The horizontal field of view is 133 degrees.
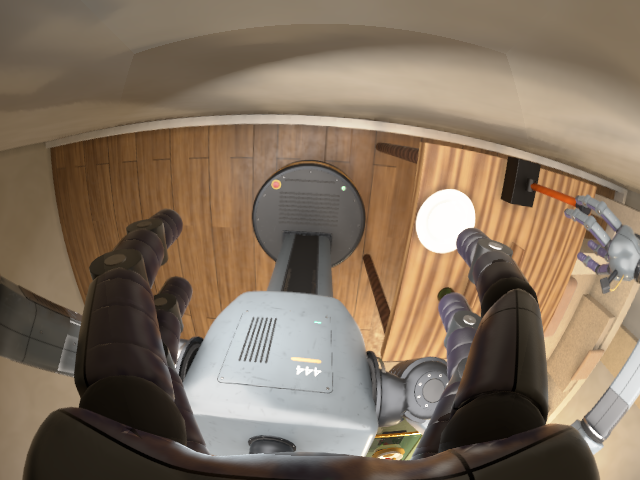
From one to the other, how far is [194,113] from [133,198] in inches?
33.98

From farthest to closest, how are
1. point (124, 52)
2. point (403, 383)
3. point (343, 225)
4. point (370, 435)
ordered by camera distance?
point (343, 225) > point (403, 383) > point (370, 435) > point (124, 52)

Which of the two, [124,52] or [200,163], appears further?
[200,163]

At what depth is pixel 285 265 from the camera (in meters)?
1.077

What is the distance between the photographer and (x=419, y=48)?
233mm

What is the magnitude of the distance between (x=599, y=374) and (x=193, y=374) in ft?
11.163

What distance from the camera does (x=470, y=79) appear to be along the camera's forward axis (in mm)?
303

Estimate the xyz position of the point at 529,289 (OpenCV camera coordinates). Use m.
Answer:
(0.073, 0.017, 0.075)

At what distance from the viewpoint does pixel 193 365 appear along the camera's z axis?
0.365 m

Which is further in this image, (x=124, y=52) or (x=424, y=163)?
(x=424, y=163)

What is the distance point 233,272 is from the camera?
5.929ft

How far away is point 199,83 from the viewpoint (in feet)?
1.540

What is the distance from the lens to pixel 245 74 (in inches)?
16.57

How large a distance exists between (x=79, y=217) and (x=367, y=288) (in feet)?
7.795

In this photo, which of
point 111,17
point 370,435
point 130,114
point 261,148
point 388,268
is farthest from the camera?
point 388,268

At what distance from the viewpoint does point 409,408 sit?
0.338 meters

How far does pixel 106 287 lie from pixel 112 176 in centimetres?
211.1

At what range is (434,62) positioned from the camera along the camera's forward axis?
27.0 cm

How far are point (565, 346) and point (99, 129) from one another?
3895 mm

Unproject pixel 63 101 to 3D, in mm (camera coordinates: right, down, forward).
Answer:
(-550, -297, 351)

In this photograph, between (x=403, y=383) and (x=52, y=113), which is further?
(x=52, y=113)

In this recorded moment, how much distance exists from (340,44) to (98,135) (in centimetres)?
189.6

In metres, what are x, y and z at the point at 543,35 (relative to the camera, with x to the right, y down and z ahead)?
(0.170, -0.155, 0.117)
